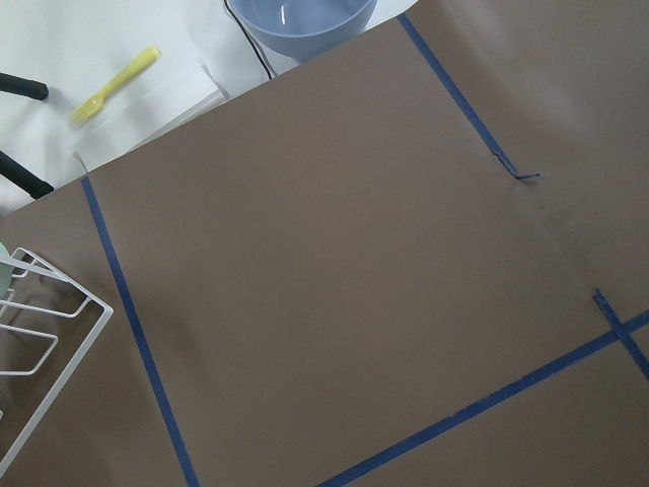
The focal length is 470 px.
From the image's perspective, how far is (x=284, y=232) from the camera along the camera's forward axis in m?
0.477

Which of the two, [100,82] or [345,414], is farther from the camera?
[100,82]

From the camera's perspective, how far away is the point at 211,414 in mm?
438

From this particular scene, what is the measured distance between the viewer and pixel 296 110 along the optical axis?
0.515 metres

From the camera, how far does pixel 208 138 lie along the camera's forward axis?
0.519 metres

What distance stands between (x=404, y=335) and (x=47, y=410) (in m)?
0.353

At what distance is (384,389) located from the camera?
0.424 m

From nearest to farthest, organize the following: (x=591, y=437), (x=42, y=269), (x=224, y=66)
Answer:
(x=591, y=437), (x=42, y=269), (x=224, y=66)

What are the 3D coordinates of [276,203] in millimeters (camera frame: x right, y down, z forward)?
(-50, -44, 487)

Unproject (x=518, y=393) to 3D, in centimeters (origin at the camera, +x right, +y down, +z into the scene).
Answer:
(16.8, 12.7, 40.9)

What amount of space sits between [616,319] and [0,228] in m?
0.632

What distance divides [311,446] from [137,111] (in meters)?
0.497

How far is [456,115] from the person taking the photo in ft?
1.603

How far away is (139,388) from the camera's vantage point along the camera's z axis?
0.453 m

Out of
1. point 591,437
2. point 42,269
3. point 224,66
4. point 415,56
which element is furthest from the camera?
point 224,66

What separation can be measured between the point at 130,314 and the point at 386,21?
16.54 inches

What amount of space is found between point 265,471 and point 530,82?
0.460m

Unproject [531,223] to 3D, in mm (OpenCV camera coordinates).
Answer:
(196, -21, 448)

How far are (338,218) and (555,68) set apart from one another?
27.6cm

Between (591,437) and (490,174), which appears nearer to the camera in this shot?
(591,437)

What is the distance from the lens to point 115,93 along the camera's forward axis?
66.4 cm

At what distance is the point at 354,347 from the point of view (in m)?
0.438

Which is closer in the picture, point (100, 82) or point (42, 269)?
point (42, 269)
